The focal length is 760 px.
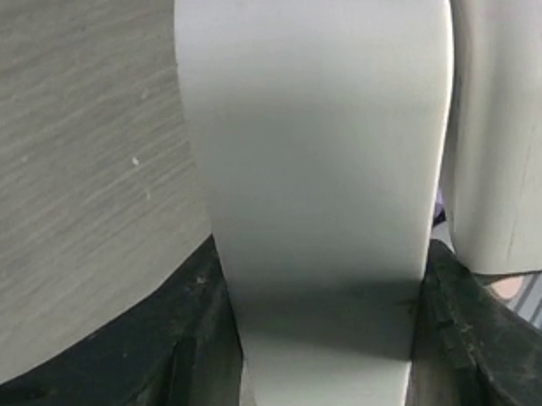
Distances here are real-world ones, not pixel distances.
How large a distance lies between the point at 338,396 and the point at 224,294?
0.046 metres

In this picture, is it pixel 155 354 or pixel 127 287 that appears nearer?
pixel 155 354

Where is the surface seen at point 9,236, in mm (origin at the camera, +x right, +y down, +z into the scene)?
(-101, 13, 307)

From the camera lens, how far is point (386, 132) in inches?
3.58

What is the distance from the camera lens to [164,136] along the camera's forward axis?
372 millimetres

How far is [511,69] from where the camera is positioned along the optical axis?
0.087 metres

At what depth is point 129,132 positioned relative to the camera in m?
0.355

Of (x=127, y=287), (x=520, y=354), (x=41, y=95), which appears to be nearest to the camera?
(x=520, y=354)

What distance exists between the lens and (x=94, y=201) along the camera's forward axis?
33.9 cm

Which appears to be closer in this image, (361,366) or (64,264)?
(361,366)

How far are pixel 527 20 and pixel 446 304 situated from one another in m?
0.039

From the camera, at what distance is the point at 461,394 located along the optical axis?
0.078m

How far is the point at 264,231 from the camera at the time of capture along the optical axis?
0.351 feet

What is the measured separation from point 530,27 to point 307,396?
9.0 centimetres

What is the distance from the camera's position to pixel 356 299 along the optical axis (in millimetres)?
121

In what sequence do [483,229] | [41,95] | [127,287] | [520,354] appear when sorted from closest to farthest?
[520,354] → [483,229] → [41,95] → [127,287]

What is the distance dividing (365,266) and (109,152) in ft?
0.820

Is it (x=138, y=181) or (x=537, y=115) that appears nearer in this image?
(x=537, y=115)

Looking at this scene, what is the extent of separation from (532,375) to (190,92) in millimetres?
48

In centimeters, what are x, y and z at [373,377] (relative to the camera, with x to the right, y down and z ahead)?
(2.0, 3.2, 14.3)

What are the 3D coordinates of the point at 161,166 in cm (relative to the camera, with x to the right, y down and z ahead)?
(-5.2, -1.8, 37.0)

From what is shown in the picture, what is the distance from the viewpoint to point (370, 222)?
105mm
